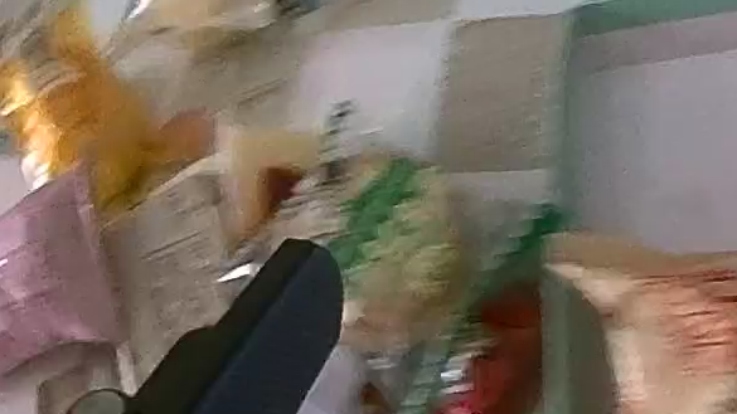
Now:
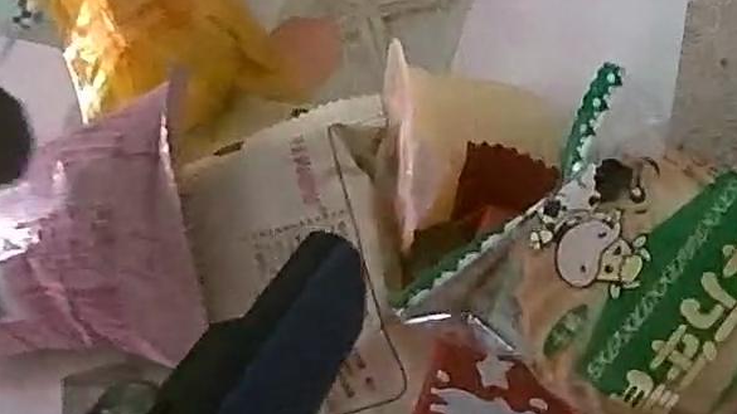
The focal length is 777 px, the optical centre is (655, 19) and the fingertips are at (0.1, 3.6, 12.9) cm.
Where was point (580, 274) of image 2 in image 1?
[305, 232]
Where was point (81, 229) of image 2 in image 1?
[33, 255]
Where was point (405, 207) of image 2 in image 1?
[231, 216]
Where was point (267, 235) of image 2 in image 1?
[156, 253]
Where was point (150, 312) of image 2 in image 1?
[82, 303]
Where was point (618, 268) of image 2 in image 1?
[326, 226]
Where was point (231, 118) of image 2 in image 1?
[142, 187]
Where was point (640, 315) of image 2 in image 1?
[338, 254]
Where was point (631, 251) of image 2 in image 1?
[335, 214]
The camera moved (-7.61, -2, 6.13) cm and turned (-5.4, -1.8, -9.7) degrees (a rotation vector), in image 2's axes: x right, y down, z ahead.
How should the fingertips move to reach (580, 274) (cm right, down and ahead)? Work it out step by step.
Match in image 1: (305, 232)
Lens distortion: too large to triangulate
Estimated depth ≈ 12.2 cm
Right of the camera ≈ -1.2 cm
Down from the camera ≈ 4.2 cm
From the fingertips = (right, down, depth) − fingertips = (-1.2, 4.2, 12.2) − (0.1, 3.6, 12.9) = (-1.3, 0.6, -0.7) cm
Would the fingertips close on that exact spot? yes
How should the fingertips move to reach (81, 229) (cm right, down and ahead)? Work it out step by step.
Match in image 1: (33, 255)
Lens distortion: noticeable, but triangulation still works here
With the camera's turn undone = (33, 255) rotated by (5.4, 1.8, 9.7) degrees = (59, 72)
Disparity in y = 72 − 229 = -157 px
Pixels from centre = 72 − 19 = 53 px
Depth = (focal length × move down − pixels from centre × move ahead) ÷ disparity = (777 × (-2) − 53 × 6.13) ÷ (-157) = (-1554 − 324.89) ÷ (-157) = -1878.89 ÷ (-157) = 12.0 cm
Right of the camera ≈ -11.5 cm
Down from the camera ≈ 4.2 cm
From the fingertips = (right, down, depth) − fingertips = (-11.5, 4.2, 12.0) − (0.1, 3.6, 12.9) = (-11.6, 0.6, -0.9) cm
Would the fingertips close on that exact spot? no
